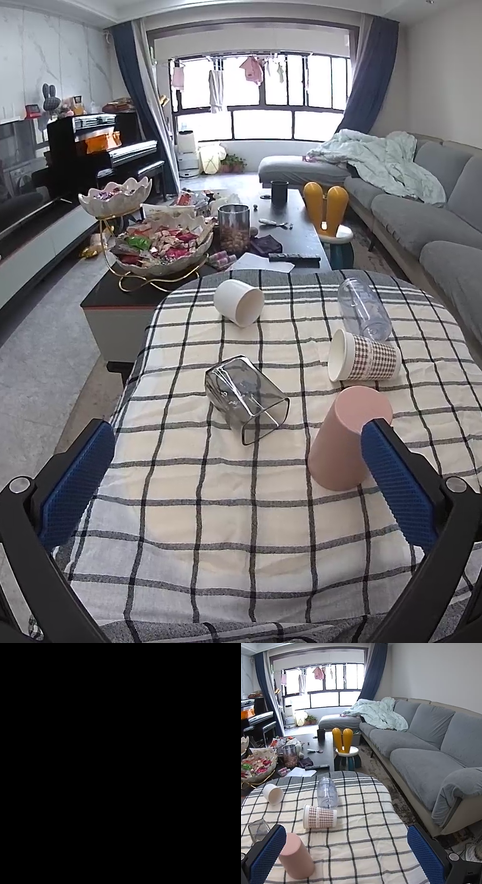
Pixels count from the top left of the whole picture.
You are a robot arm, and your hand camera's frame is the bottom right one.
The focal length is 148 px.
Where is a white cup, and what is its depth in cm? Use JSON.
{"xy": [273, 793], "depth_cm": 48.1}
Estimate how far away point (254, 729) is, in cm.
229.9
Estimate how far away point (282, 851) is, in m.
0.242
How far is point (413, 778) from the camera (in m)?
0.887
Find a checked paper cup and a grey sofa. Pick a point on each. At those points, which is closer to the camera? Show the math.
Checked paper cup: pixel (319, 816), depth ≈ 39.2 cm
Grey sofa: pixel (452, 752), depth ≈ 109.7 cm
Compare the depths: 39.2 < 109.7
Closer to the camera: checked paper cup
